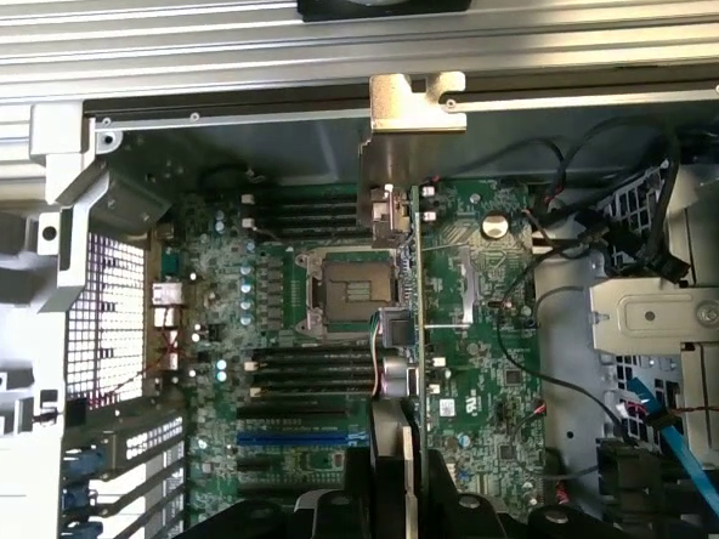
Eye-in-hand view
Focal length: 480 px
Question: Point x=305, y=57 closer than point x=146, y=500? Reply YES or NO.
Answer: NO

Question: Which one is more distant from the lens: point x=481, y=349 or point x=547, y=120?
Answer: Point x=481, y=349

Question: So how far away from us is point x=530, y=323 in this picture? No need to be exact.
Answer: 15 in

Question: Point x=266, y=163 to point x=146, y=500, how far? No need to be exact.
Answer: 10 in

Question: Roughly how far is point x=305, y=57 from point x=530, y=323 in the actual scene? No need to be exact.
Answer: 12 in

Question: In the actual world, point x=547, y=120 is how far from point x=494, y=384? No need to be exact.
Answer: 8 in

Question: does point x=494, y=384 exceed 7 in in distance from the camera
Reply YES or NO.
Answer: YES

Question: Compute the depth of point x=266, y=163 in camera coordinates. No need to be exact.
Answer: 14 in

